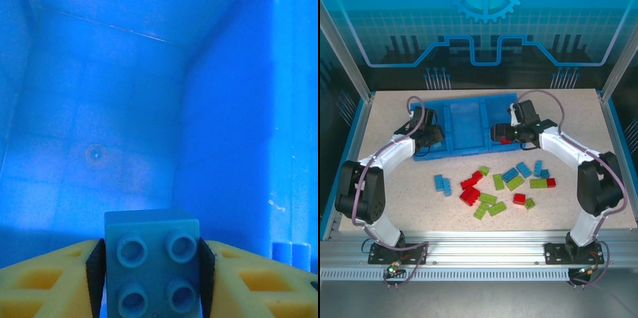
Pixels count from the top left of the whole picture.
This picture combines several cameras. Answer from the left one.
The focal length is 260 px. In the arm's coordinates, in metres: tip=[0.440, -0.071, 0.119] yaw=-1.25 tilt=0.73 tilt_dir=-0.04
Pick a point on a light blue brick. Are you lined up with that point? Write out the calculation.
Light blue brick: at (151, 261)
Spot straight below the gripper: (151, 253)
Error right in the image: about -0.003 m
Error up in the image: about -0.001 m
Image right, in the arm's axes = (cos(yaw), sin(yaw)) = (cos(-1.25), sin(-1.25)) = (0.315, -0.949)
Image up, in the arm's axes = (-sin(yaw), cos(yaw)) = (0.949, 0.315)
Move = error right * image right + error up * image up = -0.003 * (0.315, -0.949) + (-0.001) * (0.949, 0.315) = (-0.002, 0.003) m
New position = tip + move = (0.440, -0.071) + (-0.002, 0.003) = (0.438, -0.068) m
Length of the move = sqrt((-0.002)^2 + 0.003^2) = 0.004 m
Lined up (within 0.02 m)? 0.004 < 0.02, so yes
